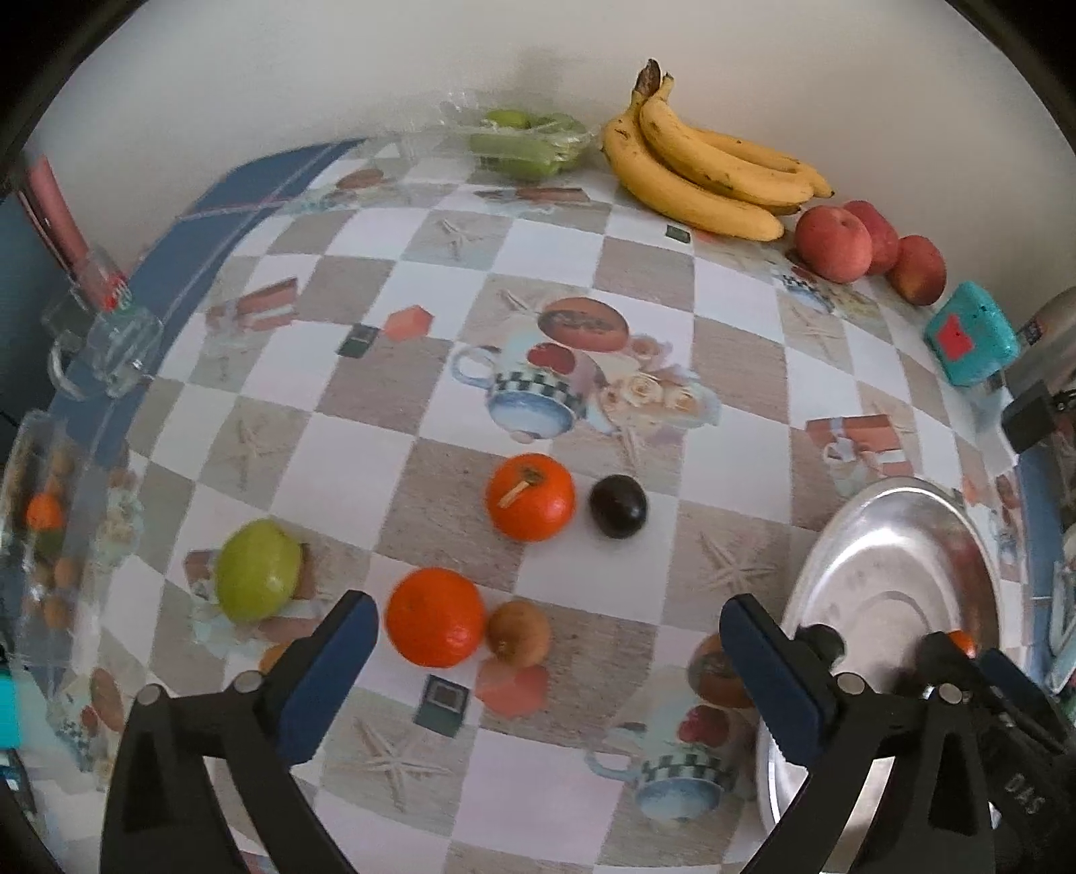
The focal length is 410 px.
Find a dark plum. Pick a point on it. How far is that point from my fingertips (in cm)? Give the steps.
Where the fingertips would meet: at (544, 580), depth ≈ 13.1 cm
Dark plum: at (619, 505), depth ≈ 16.9 cm
Forward = object depth - fingertip depth = 16.9 - 13.1 = 3.8 cm
Right of the fingertips ≈ 3.1 cm
Down from the fingertips ≈ -2.1 cm
Distance = √(forward² + right² + down²) = √(3.8² + 3.1² + (-2.1)²) = 5.3 cm
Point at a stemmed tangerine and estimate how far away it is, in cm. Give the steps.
Location: (530, 497)
Edges: (485, 498), (576, 498)
Apparent size = 576 - 485 = 91 px
Physical size ≈ 3.7 cm
Distance from the camera = focal length × physical size / apparent size = 410 × 3.7 / 91 = 16.7 cm
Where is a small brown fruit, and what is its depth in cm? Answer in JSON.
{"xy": [518, 632], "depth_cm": 14.8}
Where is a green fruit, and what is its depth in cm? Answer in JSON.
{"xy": [257, 571], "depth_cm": 13.9}
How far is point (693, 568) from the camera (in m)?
0.182
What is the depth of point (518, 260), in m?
0.250
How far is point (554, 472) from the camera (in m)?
0.167
